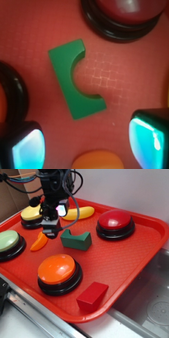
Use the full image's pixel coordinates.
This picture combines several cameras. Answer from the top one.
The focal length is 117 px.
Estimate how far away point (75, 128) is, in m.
0.124
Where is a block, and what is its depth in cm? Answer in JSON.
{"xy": [69, 84], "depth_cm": 9.1}
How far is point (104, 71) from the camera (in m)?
0.124
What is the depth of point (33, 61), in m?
0.119
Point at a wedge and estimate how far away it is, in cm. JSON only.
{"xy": [97, 160], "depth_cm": 11.5}
